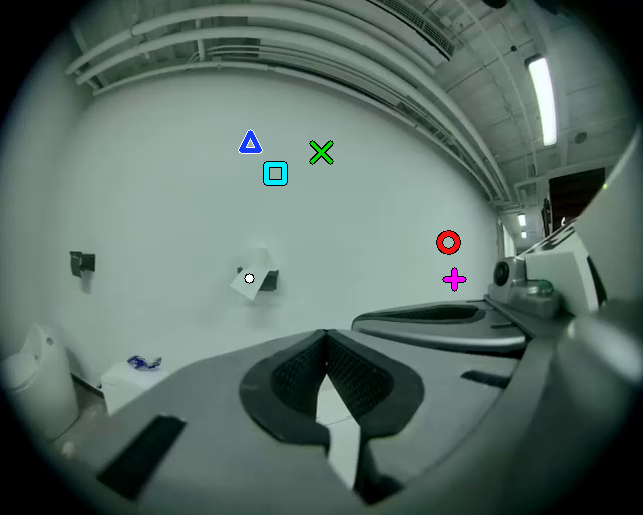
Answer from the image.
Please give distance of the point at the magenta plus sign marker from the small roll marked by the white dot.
Straight-line distance, the point at the magenta plus sign marker to the small roll marked by the white dot: 1815 mm.
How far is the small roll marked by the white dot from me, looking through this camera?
Judging by eye, the small roll marked by the white dot is 563 mm from the camera.
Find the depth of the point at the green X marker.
Relative to the camera, the point at the green X marker sits at a depth of 804 mm.
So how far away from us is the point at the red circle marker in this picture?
The range from the camera to the point at the red circle marker is 1236 mm.
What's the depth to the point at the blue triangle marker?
The camera is separated from the point at the blue triangle marker by 664 mm.
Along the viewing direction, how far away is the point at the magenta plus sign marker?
Judging by eye, the point at the magenta plus sign marker is 1277 mm from the camera.
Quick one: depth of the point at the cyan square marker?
In camera coordinates, the point at the cyan square marker has a depth of 713 mm.
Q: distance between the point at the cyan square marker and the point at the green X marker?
In the real scene, the point at the cyan square marker and the point at the green X marker are separated by 321 mm, point to point.
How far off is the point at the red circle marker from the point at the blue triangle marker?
In the real scene, the point at the blue triangle marker and the point at the red circle marker are separated by 1789 mm, point to point.
